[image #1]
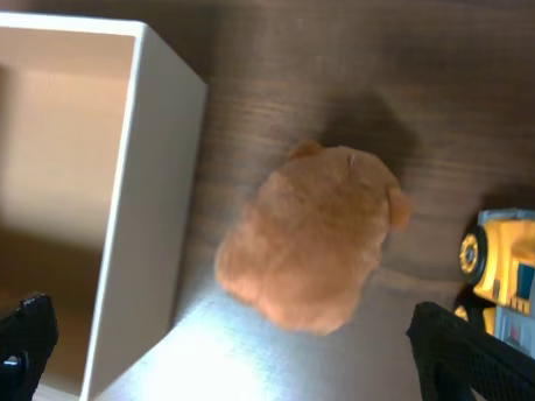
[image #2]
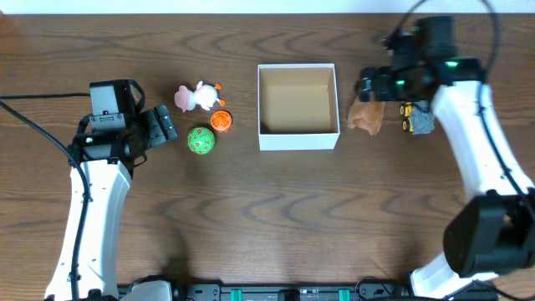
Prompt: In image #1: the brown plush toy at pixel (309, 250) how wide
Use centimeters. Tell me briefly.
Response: Roughly 6.8 centimetres.

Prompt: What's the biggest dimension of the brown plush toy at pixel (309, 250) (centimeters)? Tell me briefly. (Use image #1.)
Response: It comes to about 9.8 centimetres.

